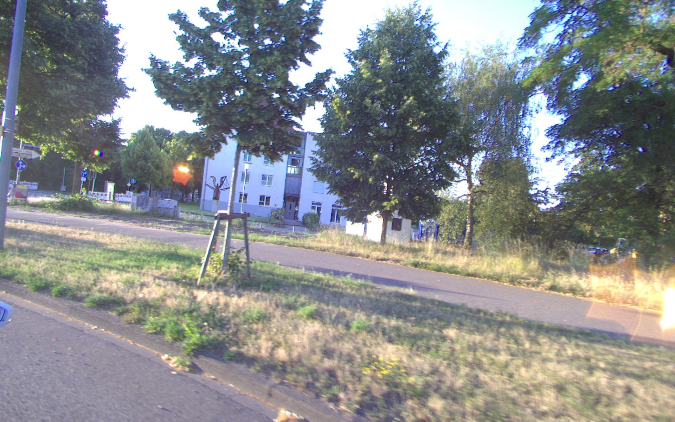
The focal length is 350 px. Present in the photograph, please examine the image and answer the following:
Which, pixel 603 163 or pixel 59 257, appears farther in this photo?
pixel 603 163

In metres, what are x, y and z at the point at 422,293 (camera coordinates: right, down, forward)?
(1.83, 1.54, 7.62)

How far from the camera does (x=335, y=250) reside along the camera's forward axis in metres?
12.9

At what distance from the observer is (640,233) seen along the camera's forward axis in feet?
54.4

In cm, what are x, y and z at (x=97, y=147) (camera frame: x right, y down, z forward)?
(-1403, -407, 2019)

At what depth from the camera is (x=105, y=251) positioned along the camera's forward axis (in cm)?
790

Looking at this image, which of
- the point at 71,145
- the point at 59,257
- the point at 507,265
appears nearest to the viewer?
the point at 59,257

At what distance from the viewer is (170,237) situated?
12.4m

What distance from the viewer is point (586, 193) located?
18.5 m

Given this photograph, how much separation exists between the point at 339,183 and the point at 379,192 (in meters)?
1.69

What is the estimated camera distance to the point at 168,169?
2576 inches

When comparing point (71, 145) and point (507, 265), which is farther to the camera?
point (71, 145)

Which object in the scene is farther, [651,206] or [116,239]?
[651,206]

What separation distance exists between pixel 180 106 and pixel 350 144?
316 inches

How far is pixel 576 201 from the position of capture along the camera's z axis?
1907 centimetres

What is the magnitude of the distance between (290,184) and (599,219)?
1451 inches

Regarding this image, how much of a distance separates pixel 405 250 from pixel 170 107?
10734mm

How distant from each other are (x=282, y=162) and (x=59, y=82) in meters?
7.42

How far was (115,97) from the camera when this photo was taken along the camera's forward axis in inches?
399

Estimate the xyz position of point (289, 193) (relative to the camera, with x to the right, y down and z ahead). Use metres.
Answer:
(-6.96, -3.63, 48.38)

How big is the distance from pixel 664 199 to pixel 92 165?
31097 millimetres

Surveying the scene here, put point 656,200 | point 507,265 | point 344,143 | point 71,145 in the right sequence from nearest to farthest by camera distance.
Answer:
1. point 507,265
2. point 344,143
3. point 656,200
4. point 71,145

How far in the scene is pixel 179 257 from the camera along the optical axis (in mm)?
8263
